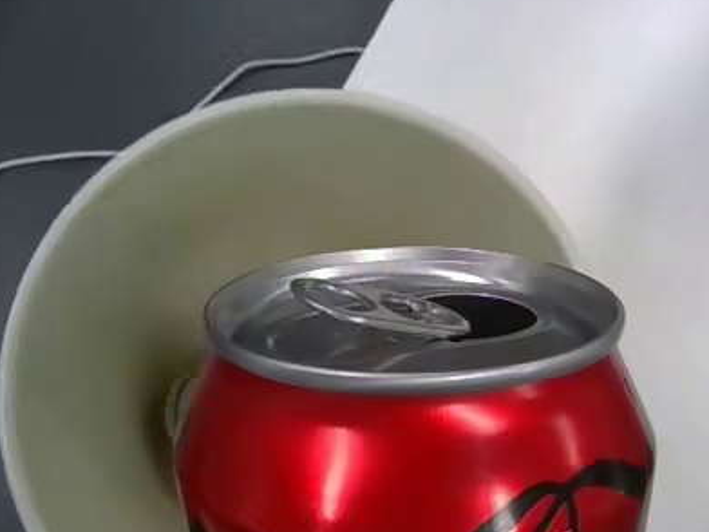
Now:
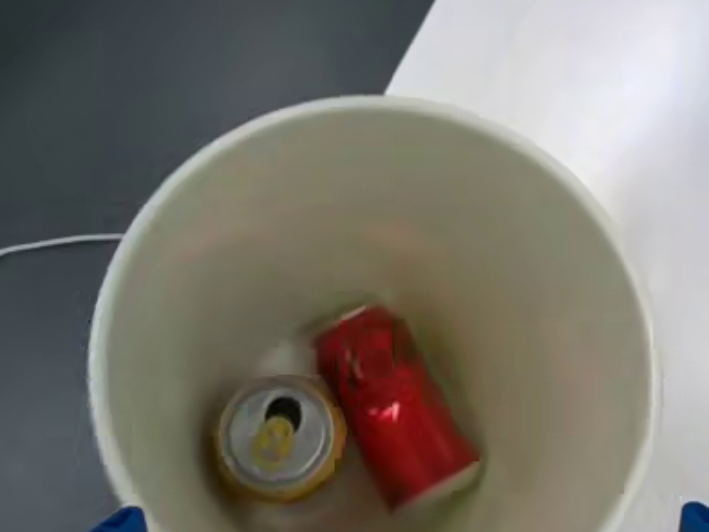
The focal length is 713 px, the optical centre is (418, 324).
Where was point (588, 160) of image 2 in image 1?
[591, 115]
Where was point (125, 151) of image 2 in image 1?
[124, 60]
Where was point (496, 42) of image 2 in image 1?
out of view
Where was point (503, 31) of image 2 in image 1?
out of view
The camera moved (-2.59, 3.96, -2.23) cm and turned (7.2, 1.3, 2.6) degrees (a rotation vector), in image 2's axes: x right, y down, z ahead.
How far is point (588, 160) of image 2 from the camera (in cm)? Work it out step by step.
In image 1: (591, 115)
Lens distortion: small
Corrected for the turn = (591, 115) rotated by (-7.2, -1.3, -2.6) degrees = (562, 203)
Shift in y = 203 - 160 = 43 px
Pixels from centre = 203 - 324 = -121 px
Depth = (focal length × move down - pixels from centre × move ahead) / shift = (713 × 3.96 - (-121) × (-2.23)) / 43 = (2823.48 - 269.83) / 43 = 2553.65 / 43 = 59.4 cm
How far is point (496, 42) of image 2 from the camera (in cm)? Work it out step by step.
In image 1: out of view, so can't triangulate
Estimated depth ≈ 61.3 cm
